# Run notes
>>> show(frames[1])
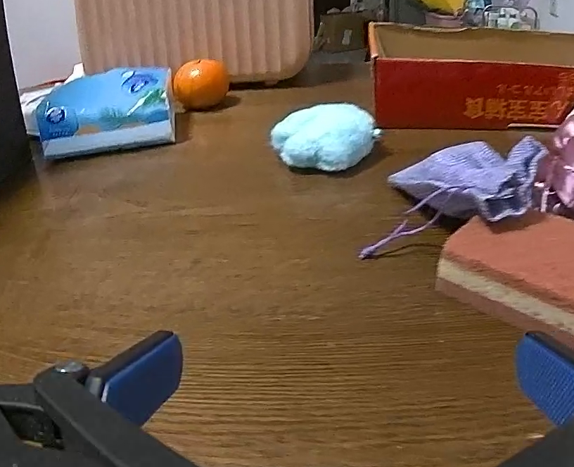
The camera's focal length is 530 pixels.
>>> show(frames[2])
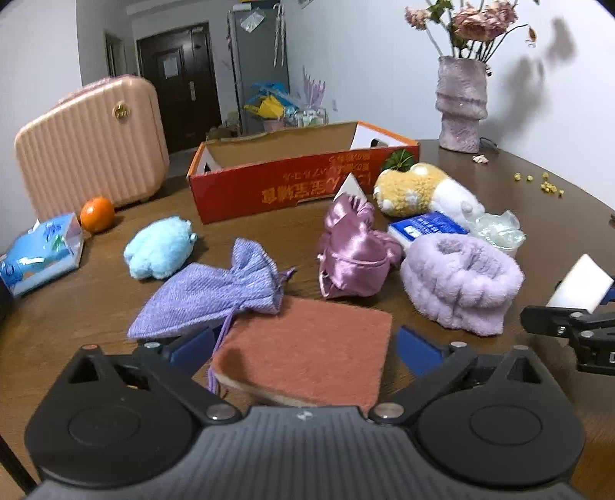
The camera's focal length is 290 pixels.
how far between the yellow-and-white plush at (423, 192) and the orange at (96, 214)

483 millimeters

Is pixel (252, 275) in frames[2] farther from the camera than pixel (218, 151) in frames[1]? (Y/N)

N

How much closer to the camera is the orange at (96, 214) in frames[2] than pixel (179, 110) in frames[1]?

219 millimeters

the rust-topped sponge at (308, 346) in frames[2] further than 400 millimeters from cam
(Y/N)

N

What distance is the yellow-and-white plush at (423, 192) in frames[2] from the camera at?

316 millimeters

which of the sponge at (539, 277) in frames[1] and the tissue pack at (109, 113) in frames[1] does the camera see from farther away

the tissue pack

